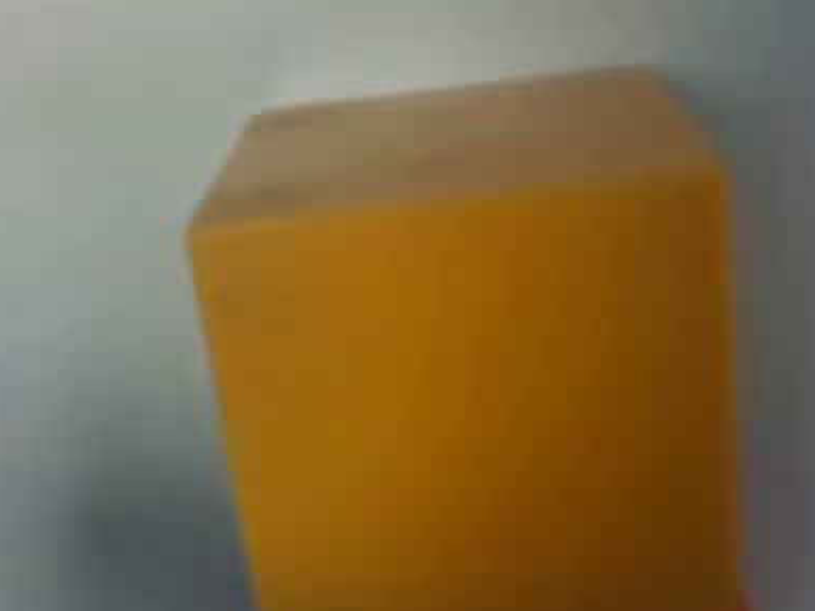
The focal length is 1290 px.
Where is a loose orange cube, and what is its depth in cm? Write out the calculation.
Position in the image: (470, 410)
Opposite edges: (219, 389), (728, 343)
Size in the image = sqrt((728 - 219)^2 + (389 - 343)^2) = 511 px
Physical size ≈ 4.1 cm
Depth = focal length * physical size / size in the image = 1290 * 4.1 / 511 = 10.4 cm
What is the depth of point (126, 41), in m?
0.135
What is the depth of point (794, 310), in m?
0.145
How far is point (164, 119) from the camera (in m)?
0.138
